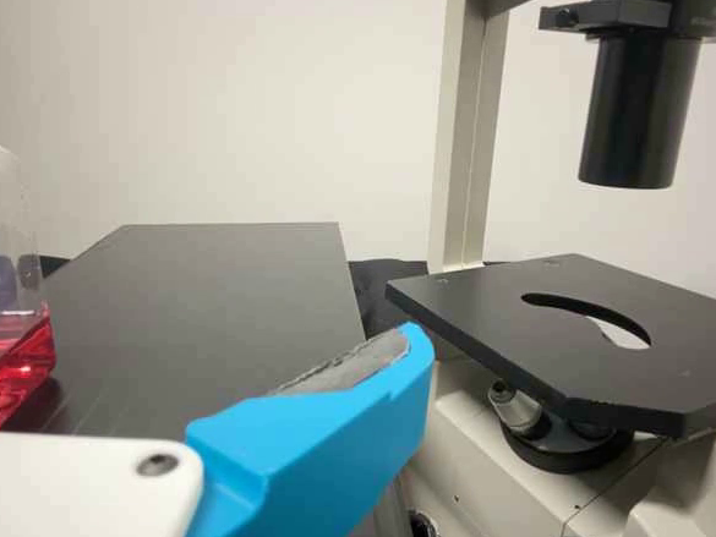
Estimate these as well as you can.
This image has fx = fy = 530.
Q: What's the camera depth reading for the spot at column 75, row 132? (in centimetres) A rough figure will do.
A: 100 centimeters
Q: Let me check the distance from the spot at column 288, row 141 to the spot at column 541, row 518. (in centimetres) A rough figure will do.
A: 86 centimeters
Q: Find the distance between the spot at column 269, row 285 and the camera. (in centimetres) A rough figure will do.
A: 43 centimeters
Q: Depth-wise, the spot at column 624, row 240 or the spot at column 211, row 248: which comes first?
A: the spot at column 211, row 248
Q: Estimate the distance between the camera and the spot at column 541, row 518. (in centimetres) A rough figure will do.
A: 30 centimeters
Q: Depth-wise, which is further back, the spot at column 438, row 521 or the spot at column 288, row 141?
A: the spot at column 288, row 141
Q: What's the 3D distance the spot at column 438, row 521 to the spot at column 624, row 240? (in centimetres) A rough figure will do.
A: 90 centimeters
